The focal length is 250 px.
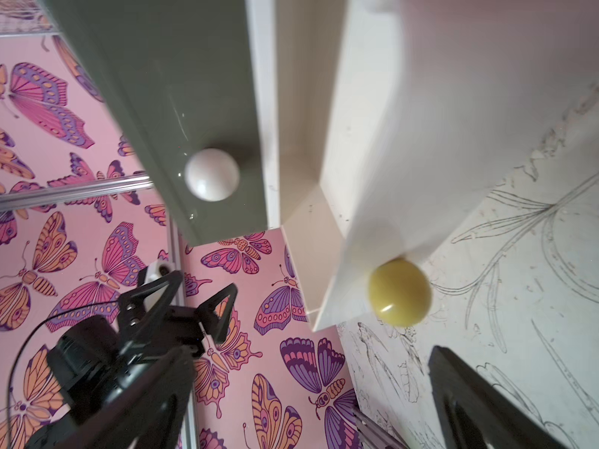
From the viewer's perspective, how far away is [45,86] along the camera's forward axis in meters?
0.530

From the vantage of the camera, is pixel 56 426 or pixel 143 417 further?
pixel 56 426

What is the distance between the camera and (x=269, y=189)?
0.633 feet

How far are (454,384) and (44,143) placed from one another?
2.958ft

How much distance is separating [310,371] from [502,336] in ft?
1.942

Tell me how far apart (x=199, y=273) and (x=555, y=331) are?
75.0 cm

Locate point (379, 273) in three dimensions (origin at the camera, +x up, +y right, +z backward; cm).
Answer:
(-2.0, 3.6, -11.1)

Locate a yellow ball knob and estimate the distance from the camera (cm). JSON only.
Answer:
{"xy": [399, 291], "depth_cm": 10.4}

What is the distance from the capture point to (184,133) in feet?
0.457

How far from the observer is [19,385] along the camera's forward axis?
62.5 cm

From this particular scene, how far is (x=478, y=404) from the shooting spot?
0.069m

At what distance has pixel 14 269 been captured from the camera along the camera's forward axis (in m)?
0.710

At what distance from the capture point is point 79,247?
0.747 m

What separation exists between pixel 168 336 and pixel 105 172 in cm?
66.1

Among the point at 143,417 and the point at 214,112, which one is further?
the point at 214,112

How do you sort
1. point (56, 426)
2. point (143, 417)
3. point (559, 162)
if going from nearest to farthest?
1. point (143, 417)
2. point (559, 162)
3. point (56, 426)

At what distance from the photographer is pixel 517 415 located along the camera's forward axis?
0.063 metres

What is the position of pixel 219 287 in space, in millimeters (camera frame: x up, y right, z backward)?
(-169, -228, -739)
